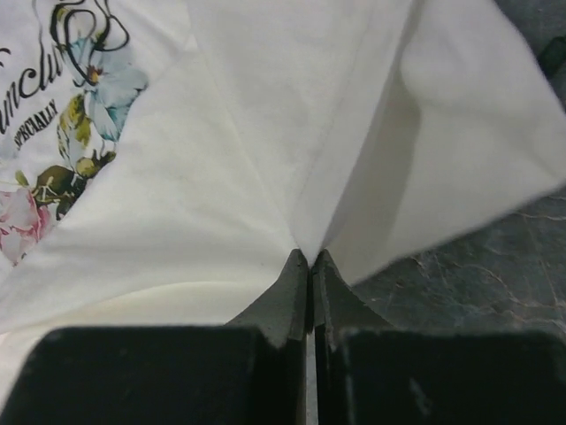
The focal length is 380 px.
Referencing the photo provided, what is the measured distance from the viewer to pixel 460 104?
14.2 centimetres

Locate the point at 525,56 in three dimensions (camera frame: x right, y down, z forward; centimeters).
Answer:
(9.0, -5.8, 13.3)

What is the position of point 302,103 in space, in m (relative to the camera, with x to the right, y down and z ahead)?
(0.009, -0.048, 0.169)

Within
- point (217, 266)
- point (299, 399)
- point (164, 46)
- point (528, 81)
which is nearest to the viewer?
point (299, 399)

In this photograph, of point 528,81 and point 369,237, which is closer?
point 528,81

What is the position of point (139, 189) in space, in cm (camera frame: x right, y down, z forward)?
(-7.3, -1.2, 20.2)

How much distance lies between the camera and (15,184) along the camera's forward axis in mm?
267

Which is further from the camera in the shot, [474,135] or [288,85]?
[288,85]

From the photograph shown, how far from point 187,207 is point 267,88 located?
69mm

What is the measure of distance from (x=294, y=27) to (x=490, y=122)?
94mm

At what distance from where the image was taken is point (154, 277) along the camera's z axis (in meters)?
0.199

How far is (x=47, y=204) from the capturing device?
0.254 meters

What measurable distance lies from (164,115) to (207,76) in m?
0.030

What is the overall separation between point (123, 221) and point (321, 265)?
12.4 centimetres

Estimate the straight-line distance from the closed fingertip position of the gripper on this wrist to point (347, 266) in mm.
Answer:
28

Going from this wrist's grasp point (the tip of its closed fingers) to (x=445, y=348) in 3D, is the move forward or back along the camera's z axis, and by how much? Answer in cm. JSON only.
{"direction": "back", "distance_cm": 11.7}

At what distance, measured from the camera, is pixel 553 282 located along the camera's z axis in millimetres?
139

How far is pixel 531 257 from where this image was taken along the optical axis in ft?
0.468

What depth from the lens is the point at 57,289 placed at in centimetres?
22.0

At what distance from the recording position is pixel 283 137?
0.563 ft

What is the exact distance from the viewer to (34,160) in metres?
0.259

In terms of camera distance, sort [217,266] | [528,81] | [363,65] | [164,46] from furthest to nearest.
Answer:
[164,46]
[217,266]
[363,65]
[528,81]

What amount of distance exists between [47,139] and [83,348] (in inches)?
10.33

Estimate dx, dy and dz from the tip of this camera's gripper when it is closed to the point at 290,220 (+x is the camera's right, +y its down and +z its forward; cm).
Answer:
(-0.8, -1.4, 2.0)

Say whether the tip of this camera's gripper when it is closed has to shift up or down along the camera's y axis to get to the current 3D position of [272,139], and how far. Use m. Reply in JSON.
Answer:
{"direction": "up", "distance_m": 0.050}

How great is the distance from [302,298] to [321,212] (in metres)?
0.070
